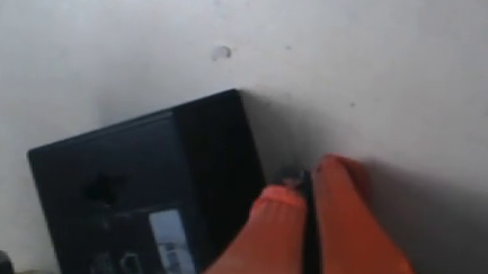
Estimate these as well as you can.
to point at the white barcode label at x=170, y=237 how must the gripper move in left right and up down Left: 1.2 inches and down: 0.1 inches
Please tell me the depth of the white barcode label at x=170, y=237 as seen from the camera. Approximately 4.5 inches
